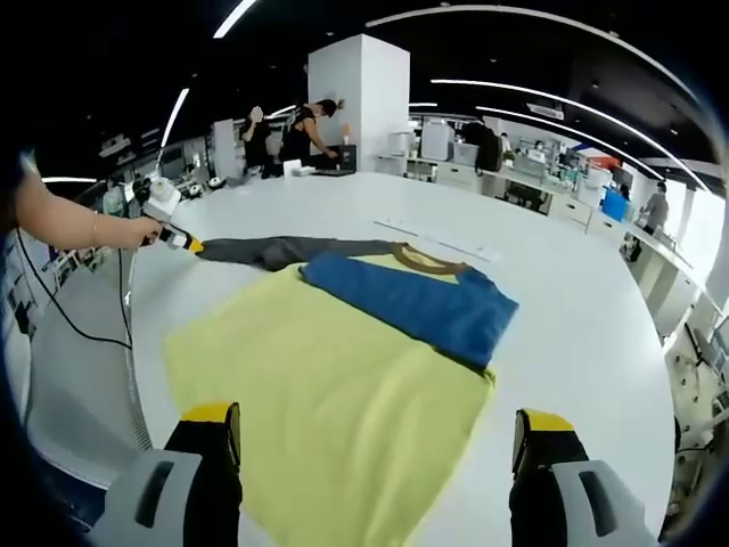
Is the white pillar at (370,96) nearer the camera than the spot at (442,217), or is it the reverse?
spot at (442,217)

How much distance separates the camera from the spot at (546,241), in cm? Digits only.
55

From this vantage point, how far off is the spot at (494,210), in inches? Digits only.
29

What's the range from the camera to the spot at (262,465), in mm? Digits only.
149

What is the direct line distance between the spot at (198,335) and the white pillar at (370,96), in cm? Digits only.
313

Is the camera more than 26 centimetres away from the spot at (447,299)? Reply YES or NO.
YES.

